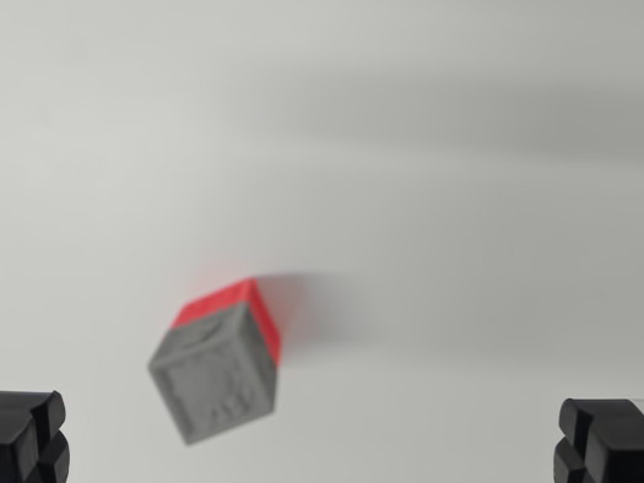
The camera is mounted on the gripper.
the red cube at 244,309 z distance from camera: 37.8 centimetres
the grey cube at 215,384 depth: 34.5 centimetres
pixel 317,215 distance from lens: 43.3 centimetres
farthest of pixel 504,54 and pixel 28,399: pixel 504,54
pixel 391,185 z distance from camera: 42.9 centimetres
